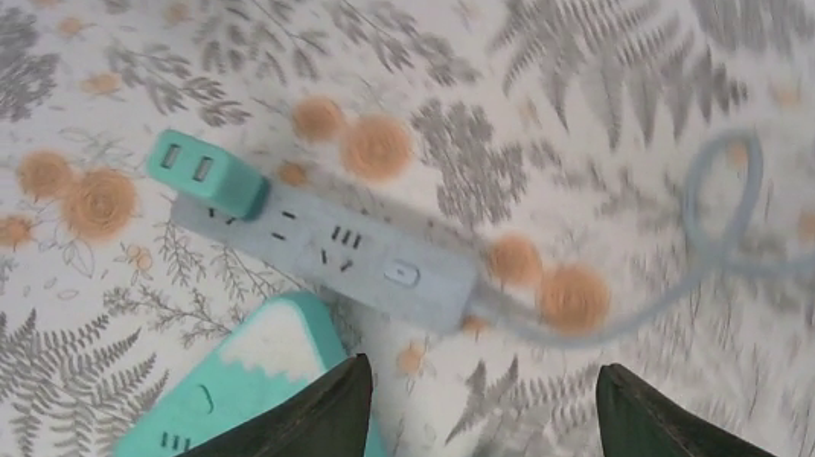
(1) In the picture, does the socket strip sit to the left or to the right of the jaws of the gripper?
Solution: Left.
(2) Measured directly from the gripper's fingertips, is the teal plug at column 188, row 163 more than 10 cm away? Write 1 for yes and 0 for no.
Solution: 1
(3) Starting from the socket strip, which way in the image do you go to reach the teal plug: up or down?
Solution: Up.
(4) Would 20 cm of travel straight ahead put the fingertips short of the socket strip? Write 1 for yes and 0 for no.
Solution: 0
